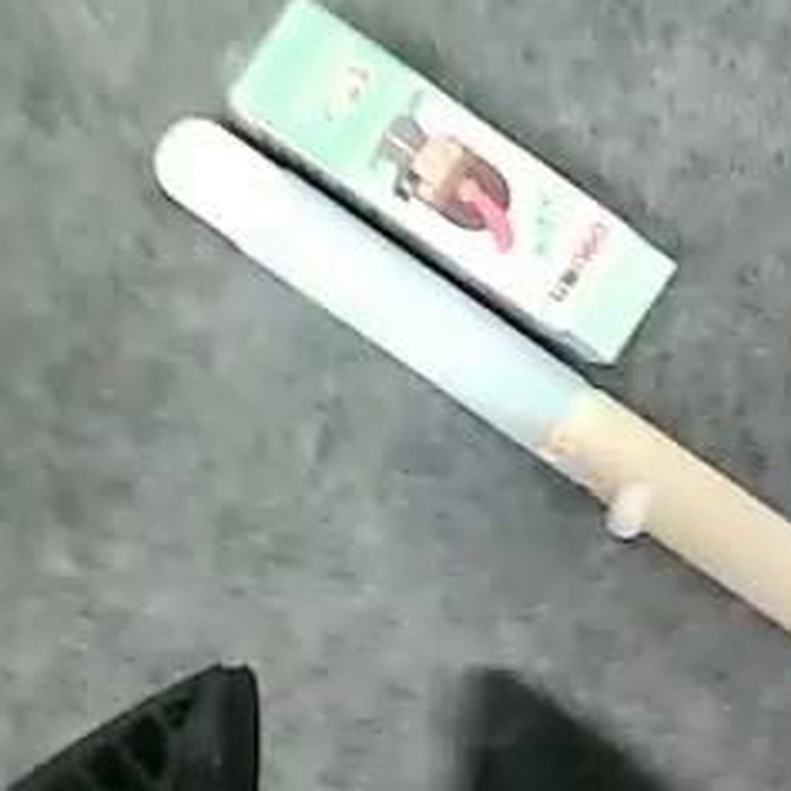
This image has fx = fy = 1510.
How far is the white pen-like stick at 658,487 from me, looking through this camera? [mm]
203

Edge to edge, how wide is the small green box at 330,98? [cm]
1.8

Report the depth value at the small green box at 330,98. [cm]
19.6

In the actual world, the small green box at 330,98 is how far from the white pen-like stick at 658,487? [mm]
67

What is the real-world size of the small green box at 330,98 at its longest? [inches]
2.4

